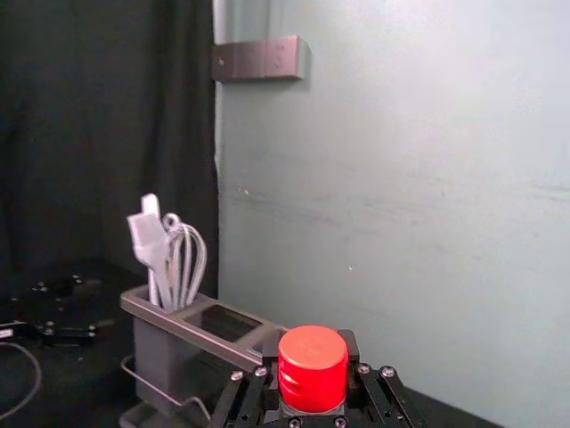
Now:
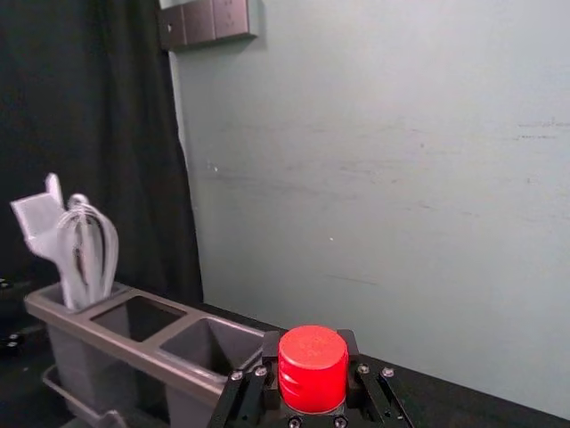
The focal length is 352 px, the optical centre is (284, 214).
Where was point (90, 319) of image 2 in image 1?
[184, 320]
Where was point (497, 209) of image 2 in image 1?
[507, 257]
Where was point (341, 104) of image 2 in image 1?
[372, 148]
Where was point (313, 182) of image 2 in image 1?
[339, 214]
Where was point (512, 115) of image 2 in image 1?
[527, 176]
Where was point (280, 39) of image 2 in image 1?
[322, 84]
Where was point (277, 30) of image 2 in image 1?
[321, 76]
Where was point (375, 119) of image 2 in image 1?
[402, 165]
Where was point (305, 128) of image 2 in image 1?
[336, 165]
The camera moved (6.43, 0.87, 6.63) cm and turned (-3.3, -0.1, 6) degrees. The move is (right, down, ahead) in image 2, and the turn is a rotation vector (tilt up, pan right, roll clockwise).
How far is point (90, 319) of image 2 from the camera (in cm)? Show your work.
In image 1: (184, 320)
Lens distortion: small
Without the rotation = (184, 320) rotated by (3.3, 0.1, -6) degrees = (197, 308)
Disparity in x = 197 − 90 = 107 px
Pixels from centre = 197 − 284 = -87 px
Depth = (focal length × move right − pixels from centre × move ahead) / disparity = (352 × 6.43 − (-87) × 6.63) / 107 = (2263.36 − (-576.81)) / 107 = 2840.17 / 107 = 26.5 cm
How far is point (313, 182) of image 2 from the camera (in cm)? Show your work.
In image 1: (339, 214)
Lens distortion: small
Without the rotation = (339, 214) rotated by (3.3, 0.1, -6) degrees = (338, 188)
Disparity in x = 338 − 313 = 25 px
Pixels from centre = 338 − 284 = 54 px
Depth = (focal length × move right − pixels from centre × move ahead) / disparity = (352 × 6.43 − 54 × 6.63) / 25 = (2263.36 − 358.02) / 25 = 1905.34 / 25 = 76.2 cm
